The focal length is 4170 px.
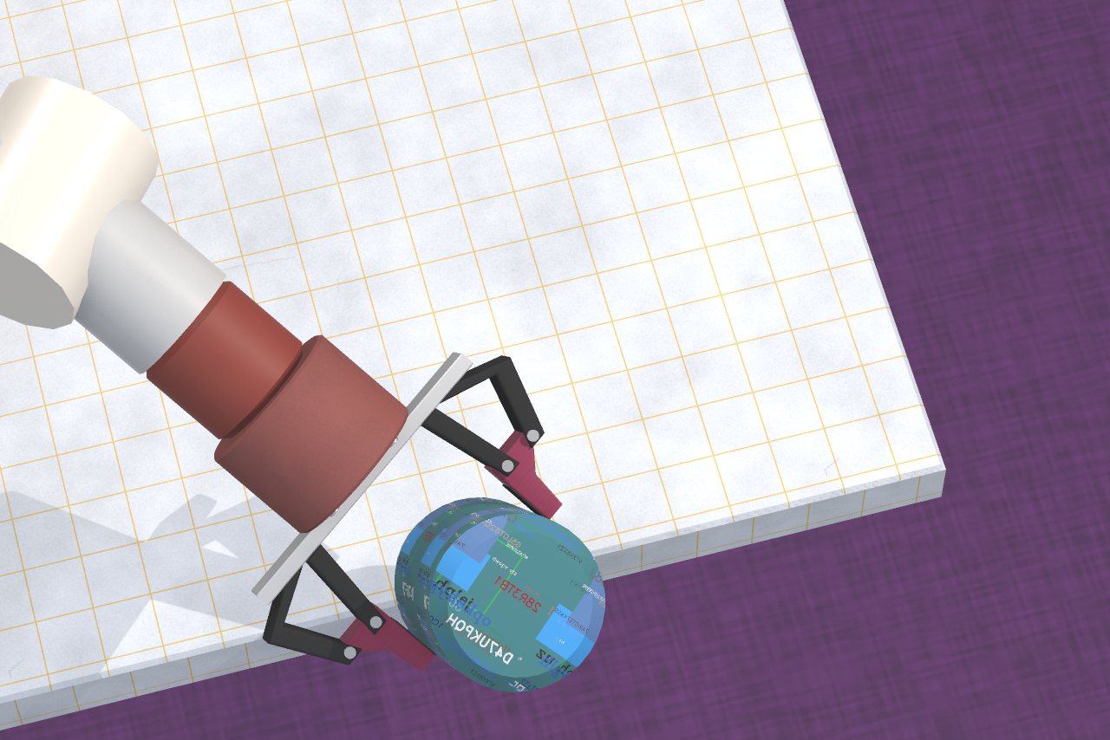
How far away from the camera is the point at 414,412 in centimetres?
157.0

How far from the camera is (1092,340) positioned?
2513 millimetres

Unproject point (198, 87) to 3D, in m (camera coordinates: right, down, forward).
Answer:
(-0.154, -0.122, 1.795)

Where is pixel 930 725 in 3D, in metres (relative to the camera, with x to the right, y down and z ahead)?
(0.217, 0.205, 2.400)

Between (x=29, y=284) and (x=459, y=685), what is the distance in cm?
91.9

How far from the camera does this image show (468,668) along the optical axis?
5.027 feet

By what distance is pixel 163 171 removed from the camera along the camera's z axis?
69.94 inches

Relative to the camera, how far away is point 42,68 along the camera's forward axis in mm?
1800

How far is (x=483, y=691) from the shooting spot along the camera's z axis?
241.2 centimetres

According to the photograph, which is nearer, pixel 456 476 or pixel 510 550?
pixel 510 550

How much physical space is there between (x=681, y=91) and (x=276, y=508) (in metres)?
0.33

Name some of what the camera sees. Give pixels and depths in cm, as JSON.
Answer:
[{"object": "jar", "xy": [499, 593], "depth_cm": 153.0}]

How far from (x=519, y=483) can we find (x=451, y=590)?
0.227 ft

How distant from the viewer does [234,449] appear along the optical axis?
1.55 m

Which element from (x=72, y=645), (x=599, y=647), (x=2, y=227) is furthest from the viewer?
(x=599, y=647)

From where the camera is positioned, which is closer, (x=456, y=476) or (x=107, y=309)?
(x=107, y=309)

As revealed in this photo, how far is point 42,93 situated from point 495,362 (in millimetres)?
199

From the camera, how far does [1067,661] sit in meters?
2.42
